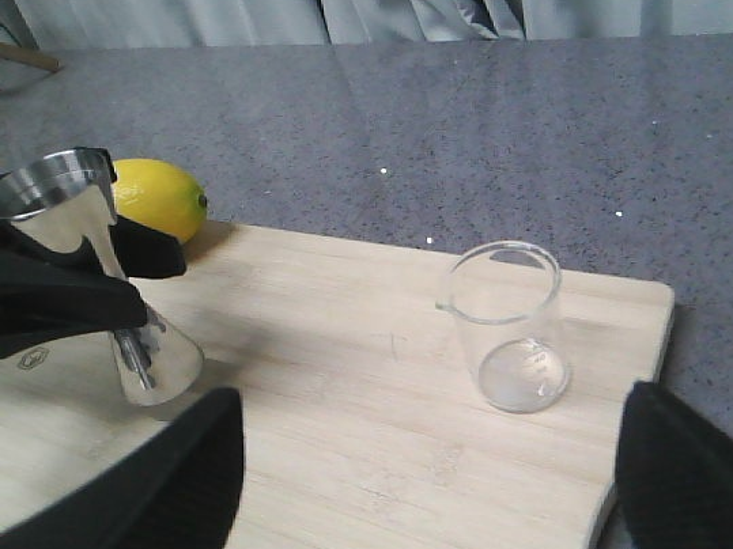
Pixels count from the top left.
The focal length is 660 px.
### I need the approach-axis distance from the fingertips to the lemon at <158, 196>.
0.297 m

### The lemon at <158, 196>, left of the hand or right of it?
left

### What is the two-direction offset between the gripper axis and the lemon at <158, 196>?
left by 0.168 m; down by 0.041 m

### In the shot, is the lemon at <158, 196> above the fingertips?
yes

